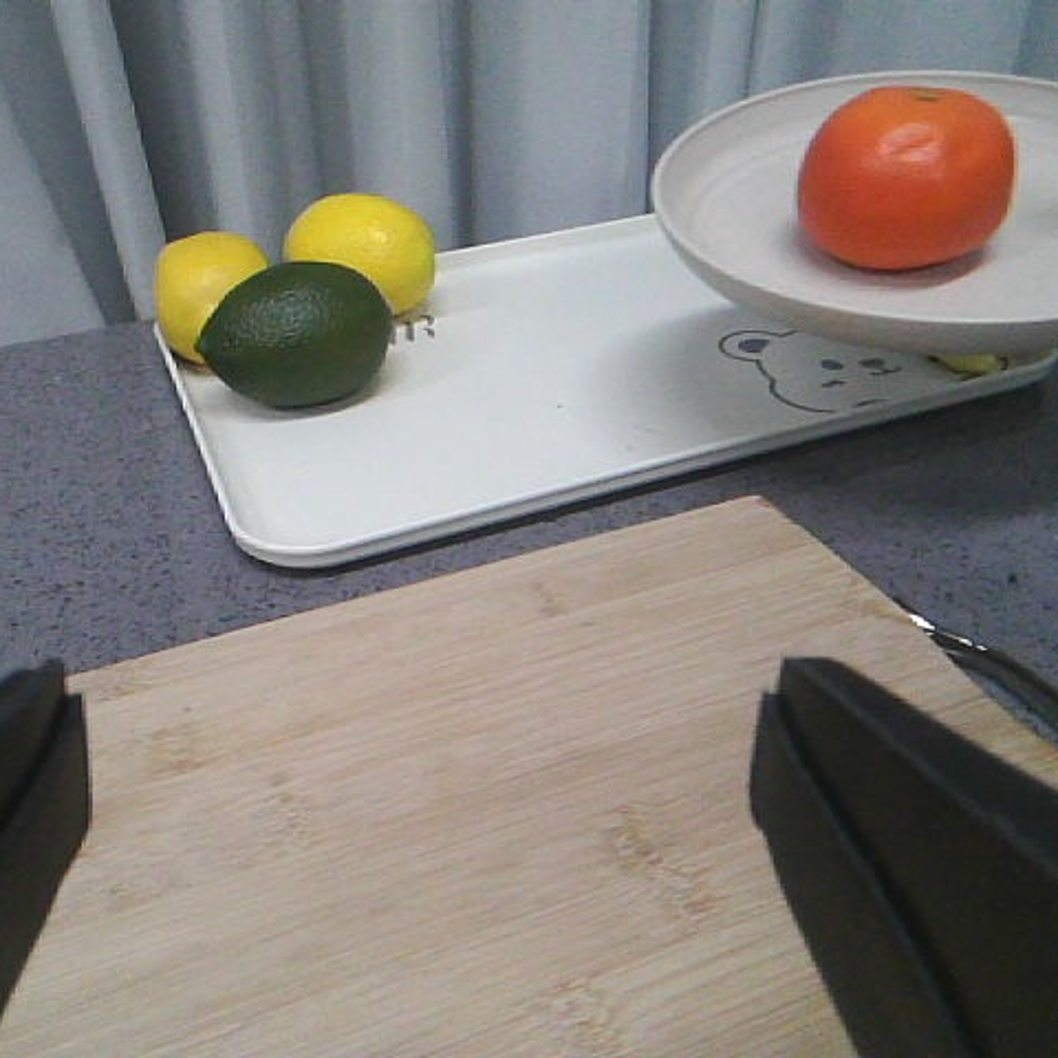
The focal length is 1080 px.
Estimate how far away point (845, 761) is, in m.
0.10
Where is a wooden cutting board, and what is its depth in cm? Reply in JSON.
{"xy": [433, 816], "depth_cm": 27.4}
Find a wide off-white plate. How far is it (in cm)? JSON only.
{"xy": [1041, 287], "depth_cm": 37.7}
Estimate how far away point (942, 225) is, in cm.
37.4
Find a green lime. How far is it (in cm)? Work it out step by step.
Pixel: (296, 336)
Endpoints: (241, 394), (360, 275)
Size in the image = sqrt((360 - 241)^2 + (394 - 275)^2) = 168 px
Physical size ≈ 7.4 cm
Distance = focal length * physical size / size in the image = 1080 * 7.4 / 168 = 47.6 cm
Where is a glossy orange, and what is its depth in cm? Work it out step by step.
Pixel: (909, 166)
Endpoints: (907, 87), (907, 267)
Size in the image = 267 - 87 = 180 px
Physical size ≈ 6.3 cm
Distance = focal length * physical size / size in the image = 1080 * 6.3 / 180 = 37.8 cm
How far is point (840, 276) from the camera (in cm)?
39.7
